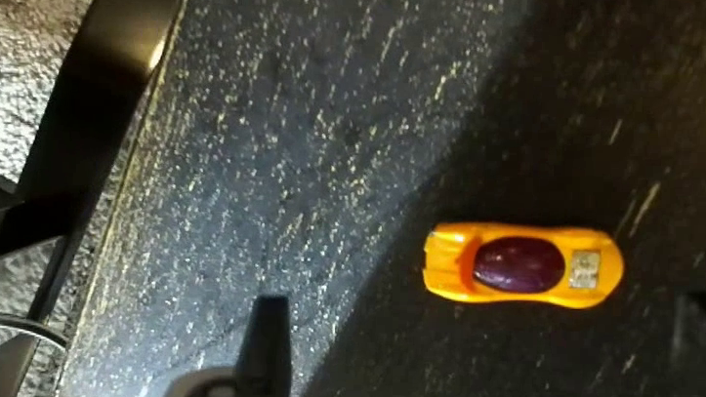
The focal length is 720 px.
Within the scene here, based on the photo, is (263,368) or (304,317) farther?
(304,317)

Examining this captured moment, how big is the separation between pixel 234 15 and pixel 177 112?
0.05 metres

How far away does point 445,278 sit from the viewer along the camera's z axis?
0.877 feet

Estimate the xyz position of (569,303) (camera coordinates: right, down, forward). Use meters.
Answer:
(0.082, 0.040, 0.268)

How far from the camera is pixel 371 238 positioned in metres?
0.29

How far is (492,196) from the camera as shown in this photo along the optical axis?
0.28 m

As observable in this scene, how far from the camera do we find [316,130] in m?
0.29

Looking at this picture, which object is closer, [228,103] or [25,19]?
[228,103]

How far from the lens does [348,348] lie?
29.9 cm

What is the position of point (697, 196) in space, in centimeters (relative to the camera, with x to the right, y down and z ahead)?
(13.0, -0.1, 27.1)

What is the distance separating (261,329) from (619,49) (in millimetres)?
191

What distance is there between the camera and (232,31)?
0.28 metres

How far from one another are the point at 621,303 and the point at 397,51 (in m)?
0.13

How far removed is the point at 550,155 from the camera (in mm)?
276

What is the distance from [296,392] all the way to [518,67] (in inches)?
6.38

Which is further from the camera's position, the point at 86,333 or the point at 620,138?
the point at 86,333

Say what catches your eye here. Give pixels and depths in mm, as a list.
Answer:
- tabletop (307, 74): 283 mm
- car (522, 265): 259 mm

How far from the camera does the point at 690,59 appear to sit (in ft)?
0.87
